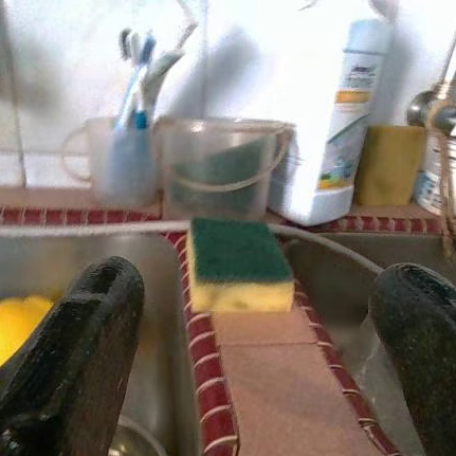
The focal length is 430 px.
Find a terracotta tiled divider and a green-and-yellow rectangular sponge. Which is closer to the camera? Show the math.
Terracotta tiled divider: at (288, 424), depth ≈ 20.2 cm
Green-and-yellow rectangular sponge: at (237, 266), depth ≈ 28.7 cm
Depths: 20.2 < 28.7
Answer: terracotta tiled divider
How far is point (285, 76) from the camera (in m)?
0.388
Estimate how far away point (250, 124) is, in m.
0.399
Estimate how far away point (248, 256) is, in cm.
29.8
